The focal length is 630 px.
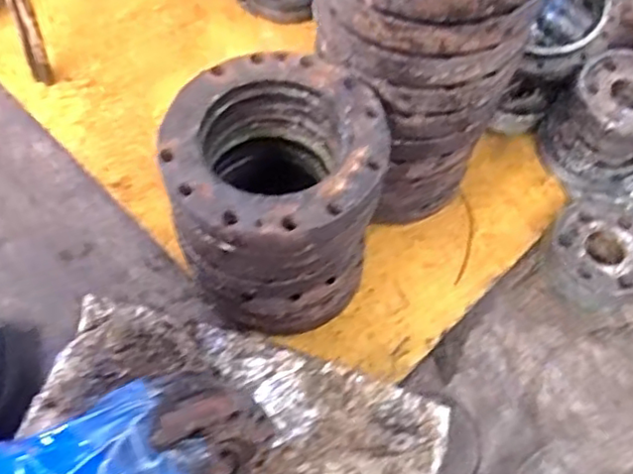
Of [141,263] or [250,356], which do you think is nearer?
[250,356]

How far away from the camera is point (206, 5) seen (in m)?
0.963

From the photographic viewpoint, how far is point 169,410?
1.671 ft

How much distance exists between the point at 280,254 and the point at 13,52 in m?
0.618

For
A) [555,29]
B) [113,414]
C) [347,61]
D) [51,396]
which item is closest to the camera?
[113,414]

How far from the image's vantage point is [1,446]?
16.62 inches

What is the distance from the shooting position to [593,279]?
74.8 centimetres

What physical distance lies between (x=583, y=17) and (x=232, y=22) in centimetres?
49.3

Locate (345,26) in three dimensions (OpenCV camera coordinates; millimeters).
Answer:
(26, -188, 565)

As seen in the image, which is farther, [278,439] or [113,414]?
[278,439]

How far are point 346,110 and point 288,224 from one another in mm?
124

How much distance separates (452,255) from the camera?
79.5cm

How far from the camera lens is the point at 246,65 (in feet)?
1.919

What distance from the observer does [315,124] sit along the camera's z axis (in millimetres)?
626

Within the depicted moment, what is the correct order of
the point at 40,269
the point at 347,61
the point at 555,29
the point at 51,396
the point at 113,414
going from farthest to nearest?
1. the point at 555,29
2. the point at 40,269
3. the point at 51,396
4. the point at 347,61
5. the point at 113,414

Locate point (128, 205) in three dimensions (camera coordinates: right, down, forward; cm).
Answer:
(-24.9, -4.2, 81.9)

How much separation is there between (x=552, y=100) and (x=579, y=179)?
0.419ft

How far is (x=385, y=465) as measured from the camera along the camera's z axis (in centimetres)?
66.3

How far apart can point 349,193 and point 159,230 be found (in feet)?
1.184

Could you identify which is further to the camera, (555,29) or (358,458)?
(555,29)

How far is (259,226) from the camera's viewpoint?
504 millimetres

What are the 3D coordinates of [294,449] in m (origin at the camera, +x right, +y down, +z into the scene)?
(-0.024, 0.222, 0.657)

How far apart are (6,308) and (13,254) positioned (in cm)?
7.3
